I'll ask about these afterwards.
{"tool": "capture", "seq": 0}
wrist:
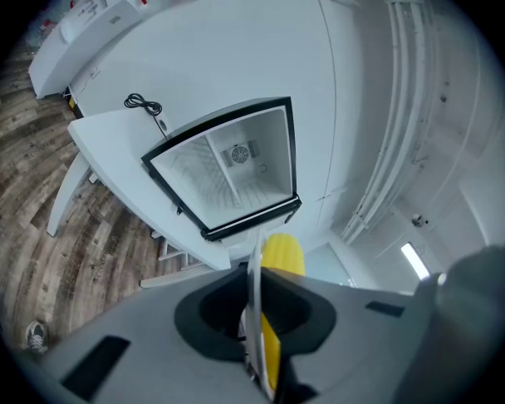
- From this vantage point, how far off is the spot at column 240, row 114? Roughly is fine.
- About 12 in.
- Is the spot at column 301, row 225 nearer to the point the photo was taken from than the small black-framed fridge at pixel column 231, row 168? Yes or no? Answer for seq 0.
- No.
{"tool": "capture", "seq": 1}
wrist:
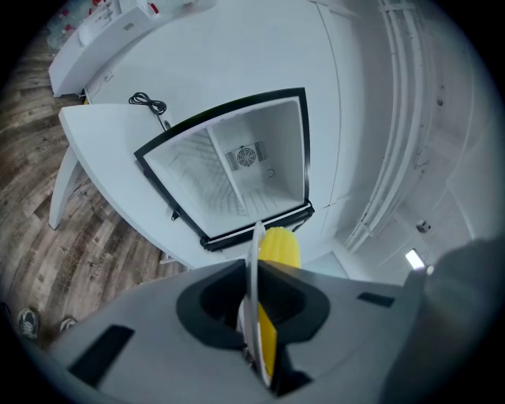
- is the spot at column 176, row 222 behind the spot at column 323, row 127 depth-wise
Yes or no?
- No.
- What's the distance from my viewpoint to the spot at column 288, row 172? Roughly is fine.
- About 18 in.
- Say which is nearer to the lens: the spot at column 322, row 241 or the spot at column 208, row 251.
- The spot at column 208, row 251.
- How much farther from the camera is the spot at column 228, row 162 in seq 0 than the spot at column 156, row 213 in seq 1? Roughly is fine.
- 12 in.
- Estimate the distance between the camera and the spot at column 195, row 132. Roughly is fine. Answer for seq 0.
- About 12 in.
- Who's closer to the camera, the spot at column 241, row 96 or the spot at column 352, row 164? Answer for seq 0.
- The spot at column 241, row 96.
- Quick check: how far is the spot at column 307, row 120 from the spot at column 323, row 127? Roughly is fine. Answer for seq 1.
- About 39 in.
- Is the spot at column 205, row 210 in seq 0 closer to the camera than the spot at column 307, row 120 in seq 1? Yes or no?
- No.
